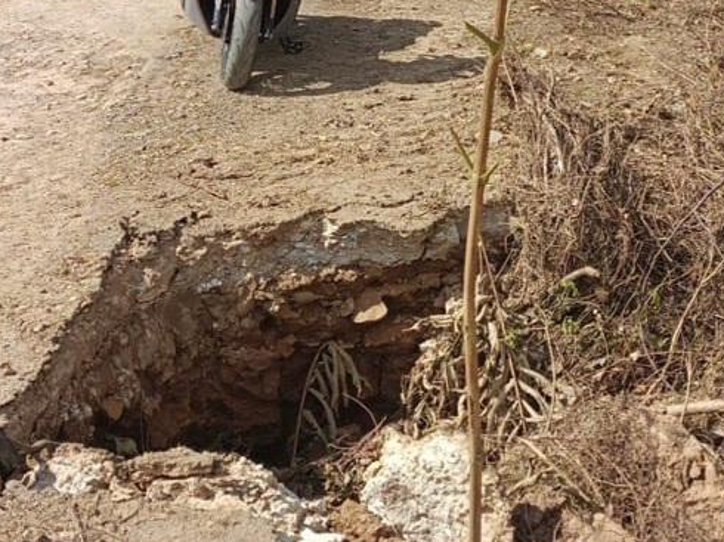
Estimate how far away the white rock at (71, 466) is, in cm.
328.1
